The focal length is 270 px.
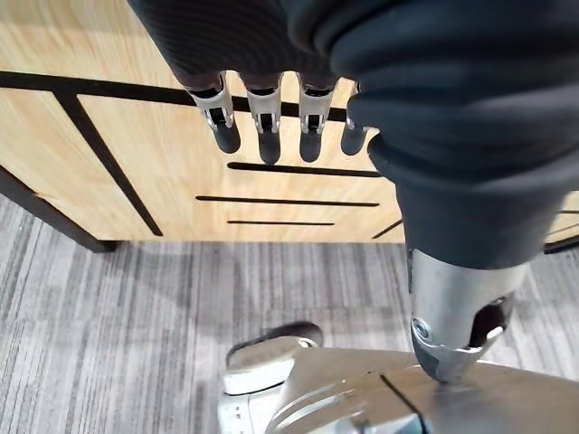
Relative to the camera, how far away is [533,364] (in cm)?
72.3

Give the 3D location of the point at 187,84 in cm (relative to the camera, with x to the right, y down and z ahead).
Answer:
(-4.3, -5.5, 10.7)

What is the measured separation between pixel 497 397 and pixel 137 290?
653 mm

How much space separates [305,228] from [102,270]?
0.449 meters

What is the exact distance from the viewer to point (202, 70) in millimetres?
91

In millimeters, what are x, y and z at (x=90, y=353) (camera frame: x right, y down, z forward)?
(-409, 252, 541)

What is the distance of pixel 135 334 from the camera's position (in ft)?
1.859

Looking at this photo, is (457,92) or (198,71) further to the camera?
(198,71)

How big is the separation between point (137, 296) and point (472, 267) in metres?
0.667

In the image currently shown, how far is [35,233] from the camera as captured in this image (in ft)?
1.943

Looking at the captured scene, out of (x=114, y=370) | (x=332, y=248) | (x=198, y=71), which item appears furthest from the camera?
(x=332, y=248)

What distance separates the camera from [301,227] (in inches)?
23.15

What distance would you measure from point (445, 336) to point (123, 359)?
2.127 ft

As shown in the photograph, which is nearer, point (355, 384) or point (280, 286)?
point (355, 384)

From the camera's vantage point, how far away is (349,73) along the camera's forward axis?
0.067 metres

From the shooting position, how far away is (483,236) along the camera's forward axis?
6.4 centimetres

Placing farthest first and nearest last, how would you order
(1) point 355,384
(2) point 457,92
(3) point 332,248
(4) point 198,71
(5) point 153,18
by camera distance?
1. (3) point 332,248
2. (1) point 355,384
3. (4) point 198,71
4. (5) point 153,18
5. (2) point 457,92

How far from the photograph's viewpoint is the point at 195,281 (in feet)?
2.060

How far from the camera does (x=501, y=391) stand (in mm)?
109

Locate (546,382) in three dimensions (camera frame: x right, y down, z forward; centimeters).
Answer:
(10.6, 6.6, 11.5)

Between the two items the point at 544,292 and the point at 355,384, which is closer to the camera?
the point at 355,384

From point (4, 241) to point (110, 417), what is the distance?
42.7 centimetres
